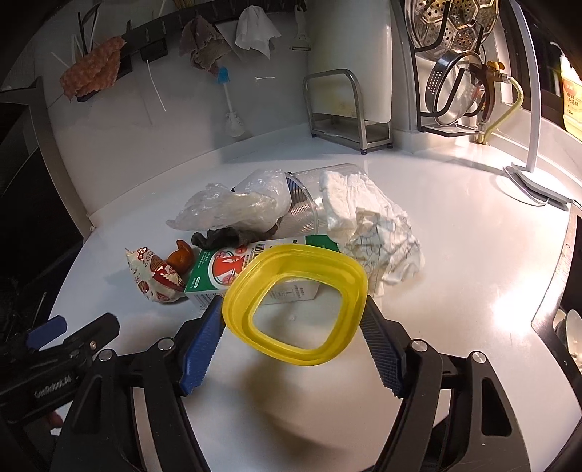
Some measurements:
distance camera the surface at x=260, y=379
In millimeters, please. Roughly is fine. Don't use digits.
one hundred twenty-seven millimetres

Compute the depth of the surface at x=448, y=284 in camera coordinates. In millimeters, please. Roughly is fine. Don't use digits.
one hundred forty-nine millimetres

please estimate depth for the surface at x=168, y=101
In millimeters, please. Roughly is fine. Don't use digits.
three hundred seventy-nine millimetres

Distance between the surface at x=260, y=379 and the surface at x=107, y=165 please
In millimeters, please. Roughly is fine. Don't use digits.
five hundred ninety-six millimetres

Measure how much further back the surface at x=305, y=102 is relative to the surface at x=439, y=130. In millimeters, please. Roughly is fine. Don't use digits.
one hundred eighty-eight millimetres

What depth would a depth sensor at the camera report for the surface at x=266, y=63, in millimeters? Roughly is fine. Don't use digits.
three hundred ninety-seven millimetres

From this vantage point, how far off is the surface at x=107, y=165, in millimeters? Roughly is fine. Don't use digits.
three hundred ninety-three millimetres

